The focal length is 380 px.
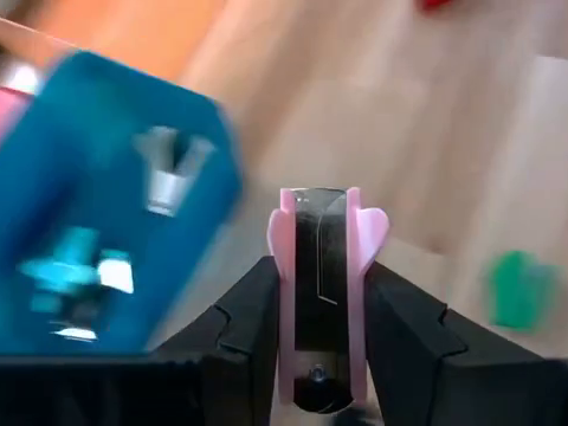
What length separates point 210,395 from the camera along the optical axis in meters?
0.040

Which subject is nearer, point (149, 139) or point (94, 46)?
point (149, 139)

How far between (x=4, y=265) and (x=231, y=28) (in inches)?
9.17

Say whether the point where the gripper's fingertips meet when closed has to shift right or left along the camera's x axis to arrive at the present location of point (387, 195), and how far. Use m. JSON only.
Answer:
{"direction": "right", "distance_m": 0.052}

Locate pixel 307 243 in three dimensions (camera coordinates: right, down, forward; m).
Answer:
(0.006, 0.008, 0.095)

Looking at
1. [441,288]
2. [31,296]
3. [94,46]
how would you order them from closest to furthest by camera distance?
1. [441,288]
2. [31,296]
3. [94,46]

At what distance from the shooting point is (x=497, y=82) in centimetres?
23.8

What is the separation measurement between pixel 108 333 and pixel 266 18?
0.245 metres

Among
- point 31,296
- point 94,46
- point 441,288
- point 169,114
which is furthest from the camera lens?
point 94,46

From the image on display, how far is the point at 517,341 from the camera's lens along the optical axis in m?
0.190

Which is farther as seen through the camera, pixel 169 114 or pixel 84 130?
pixel 84 130

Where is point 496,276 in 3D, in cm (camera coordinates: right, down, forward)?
(10.7, 3.2, 19.1)

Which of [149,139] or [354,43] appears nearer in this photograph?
[149,139]

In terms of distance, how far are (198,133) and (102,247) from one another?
10.2cm

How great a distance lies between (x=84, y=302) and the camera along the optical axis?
8.46 inches

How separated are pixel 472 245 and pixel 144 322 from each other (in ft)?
0.604

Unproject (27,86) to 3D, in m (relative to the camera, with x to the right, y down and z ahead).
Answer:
(-0.212, -0.104, 0.314)

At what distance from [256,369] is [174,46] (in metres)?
0.293

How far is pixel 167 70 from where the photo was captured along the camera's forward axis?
293mm

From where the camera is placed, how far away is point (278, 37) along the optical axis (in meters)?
0.285

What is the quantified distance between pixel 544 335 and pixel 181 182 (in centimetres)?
21.6

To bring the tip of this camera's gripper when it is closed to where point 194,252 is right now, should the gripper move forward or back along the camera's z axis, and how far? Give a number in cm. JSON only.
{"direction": "forward", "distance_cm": 11.4}

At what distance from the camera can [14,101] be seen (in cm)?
28.2

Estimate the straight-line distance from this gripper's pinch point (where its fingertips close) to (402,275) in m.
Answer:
0.117

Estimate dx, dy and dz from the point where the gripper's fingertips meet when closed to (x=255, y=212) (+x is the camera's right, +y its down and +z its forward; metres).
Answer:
(-0.028, -0.020, 0.132)

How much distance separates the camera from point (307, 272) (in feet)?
0.308

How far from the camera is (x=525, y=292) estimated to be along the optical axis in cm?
18.2
